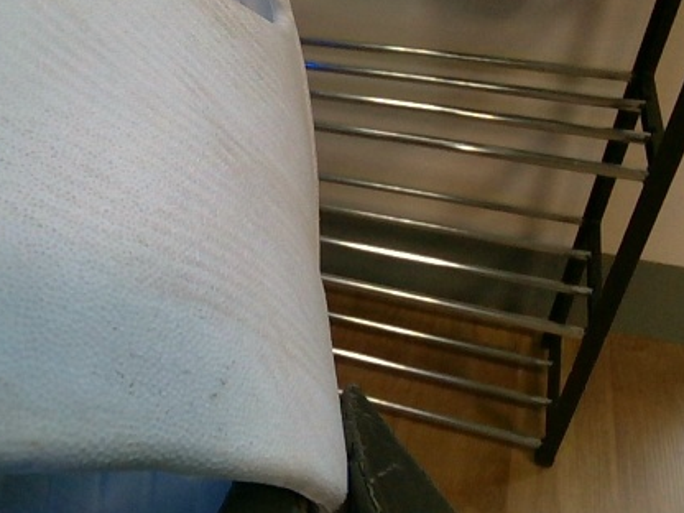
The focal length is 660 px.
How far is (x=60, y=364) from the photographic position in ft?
0.191

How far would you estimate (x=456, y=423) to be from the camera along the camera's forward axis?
69.4cm

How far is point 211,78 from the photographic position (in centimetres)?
8.1

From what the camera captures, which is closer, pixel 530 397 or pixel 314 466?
pixel 314 466

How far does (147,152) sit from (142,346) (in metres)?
0.022

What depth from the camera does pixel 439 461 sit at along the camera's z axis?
26.48 inches

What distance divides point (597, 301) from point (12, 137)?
532mm

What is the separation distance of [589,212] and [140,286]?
2.263 feet

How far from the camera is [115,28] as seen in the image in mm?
74

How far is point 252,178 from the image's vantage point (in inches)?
3.18

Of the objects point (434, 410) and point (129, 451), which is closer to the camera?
point (129, 451)

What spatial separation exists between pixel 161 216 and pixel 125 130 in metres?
0.011

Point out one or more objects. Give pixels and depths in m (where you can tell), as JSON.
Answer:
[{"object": "pale padded cover", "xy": [23, 186], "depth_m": 0.063}, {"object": "shoe rack", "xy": [597, 270]}]

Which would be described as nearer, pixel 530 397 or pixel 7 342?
pixel 7 342

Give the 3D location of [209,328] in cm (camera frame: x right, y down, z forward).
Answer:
(-1.4, 0.7, 6.7)

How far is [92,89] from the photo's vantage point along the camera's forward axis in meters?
0.070

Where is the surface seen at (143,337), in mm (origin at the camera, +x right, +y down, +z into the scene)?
(-19, 8, 63)

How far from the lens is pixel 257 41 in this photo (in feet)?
0.309
